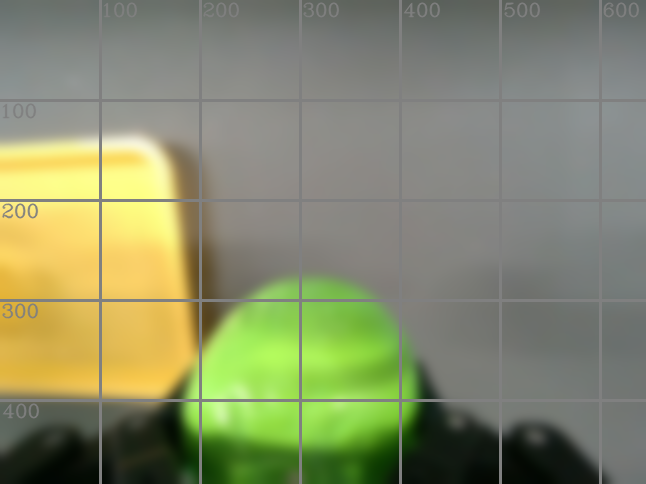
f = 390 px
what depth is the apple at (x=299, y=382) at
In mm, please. About 111 millimeters
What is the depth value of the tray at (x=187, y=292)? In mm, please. About 371 millimeters
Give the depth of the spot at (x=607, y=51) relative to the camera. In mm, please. About 306 millimeters
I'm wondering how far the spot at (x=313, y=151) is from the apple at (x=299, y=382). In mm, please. About 274 millimeters
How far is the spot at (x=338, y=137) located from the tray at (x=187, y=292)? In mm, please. About 203 millimeters
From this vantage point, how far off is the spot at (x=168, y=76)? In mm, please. About 359 millimeters
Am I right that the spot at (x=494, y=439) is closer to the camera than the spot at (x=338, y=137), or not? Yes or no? Yes
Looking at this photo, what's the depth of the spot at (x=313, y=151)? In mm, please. About 355 millimeters
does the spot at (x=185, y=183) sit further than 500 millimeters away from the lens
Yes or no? No
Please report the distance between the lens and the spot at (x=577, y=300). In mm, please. About 351 millimeters
